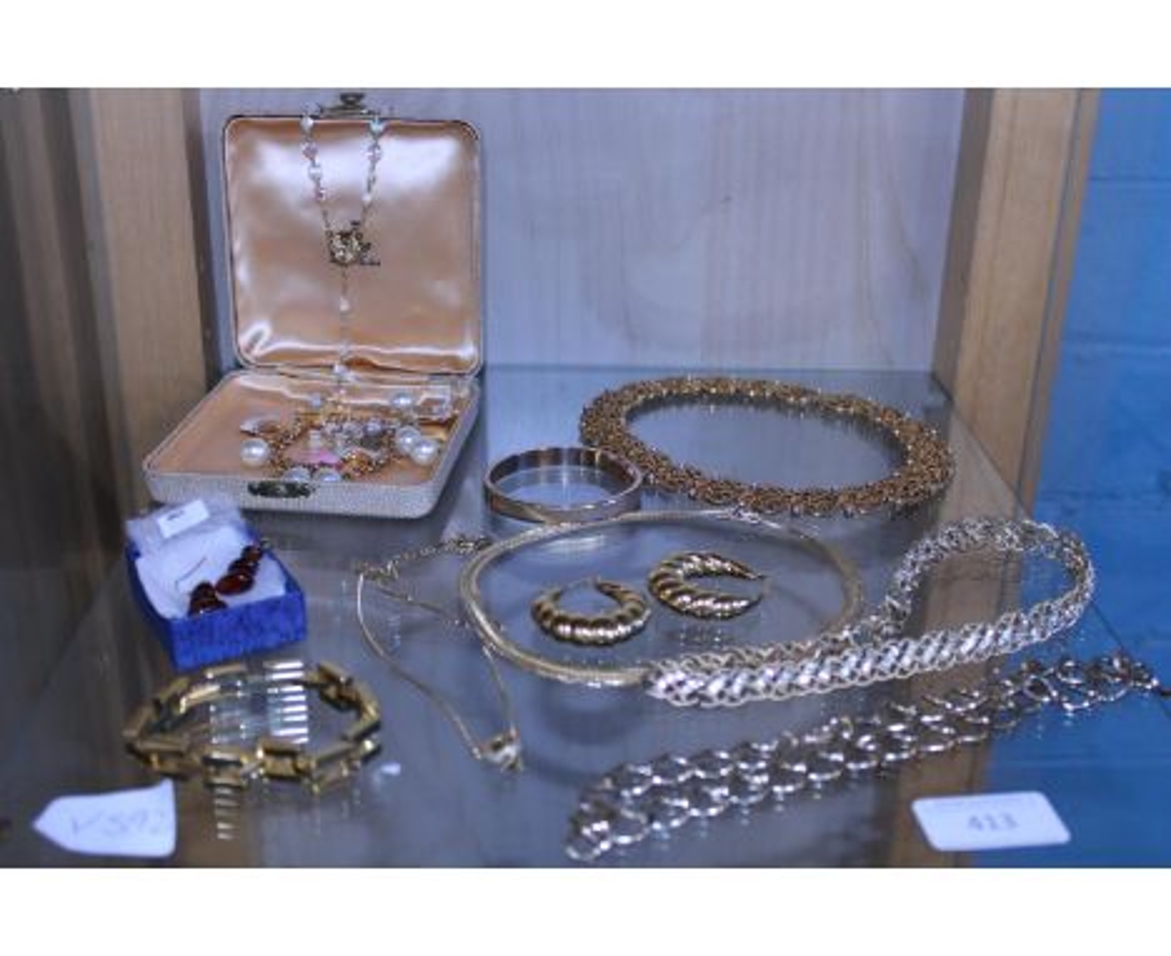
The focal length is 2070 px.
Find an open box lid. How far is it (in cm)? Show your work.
Pixel: (396, 228)
Endpoints: (223, 151), (479, 334)
Size in pixels = sqrt((479 - 223)^2 + (334 - 151)^2) = 315 px
True size: about 12.1 cm
Distance = focal length * true size / size in pixels = 2070 * 12.1 / 315 = 79.5 cm
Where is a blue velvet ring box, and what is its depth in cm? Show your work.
Pixel: (226, 624)
Endpoints: (151, 624), (304, 624)
Size in pixels = 304 - 151 = 153 px
True size: about 4.7 cm
Distance = focal length * true size / size in pixels = 2070 * 4.7 / 153 = 63.6 cm
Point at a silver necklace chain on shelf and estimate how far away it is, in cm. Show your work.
Pixel: (836, 754)
Endpoints: (571, 824), (1147, 669)
Size in pixels = sqrt((1147 - 571)^2 + (824 - 669)^2) = 596 px
True size: about 17.7 cm
Distance = focal length * true size / size in pixels = 2070 * 17.7 / 596 = 61.5 cm
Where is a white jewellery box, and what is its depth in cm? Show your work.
Pixel: (329, 341)
Endpoints: (299, 506), (389, 121)
Size in pixels = sqrt((389 - 299)^2 + (506 - 121)^2) = 395 px
True size: about 15.2 cm
Distance = focal length * true size / size in pixels = 2070 * 15.2 / 395 = 79.7 cm
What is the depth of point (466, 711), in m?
0.63
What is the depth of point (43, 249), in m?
0.75
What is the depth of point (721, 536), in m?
0.72
